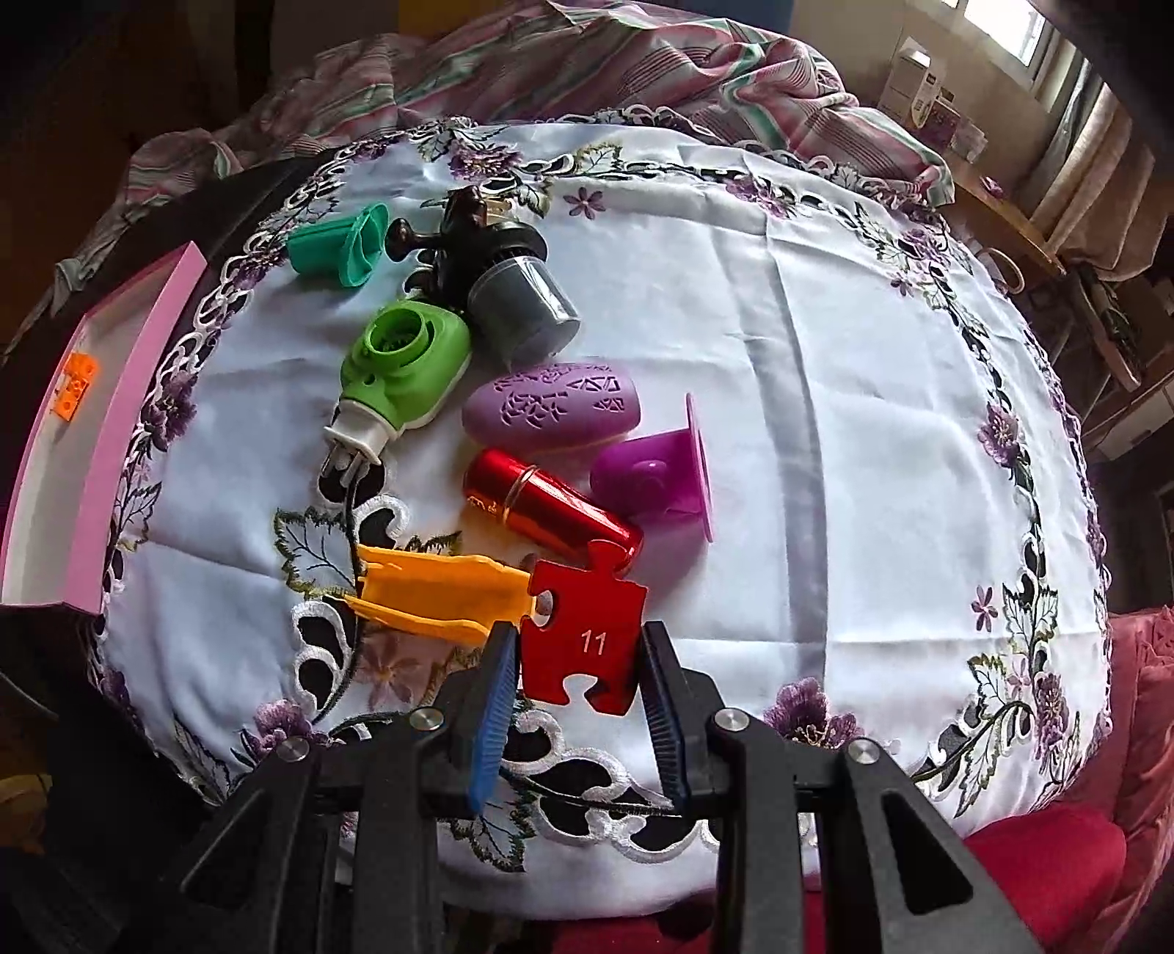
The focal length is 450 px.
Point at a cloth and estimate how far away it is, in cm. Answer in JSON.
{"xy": [902, 577], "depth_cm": 18.0}
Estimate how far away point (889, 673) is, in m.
0.162
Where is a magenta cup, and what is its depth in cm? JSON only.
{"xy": [654, 478], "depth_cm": 16.3}
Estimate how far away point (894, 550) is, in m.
0.185
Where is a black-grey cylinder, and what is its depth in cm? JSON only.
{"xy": [519, 306], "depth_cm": 18.1}
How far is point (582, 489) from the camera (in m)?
0.188
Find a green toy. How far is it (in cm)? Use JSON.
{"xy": [405, 362], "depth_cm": 17.0}
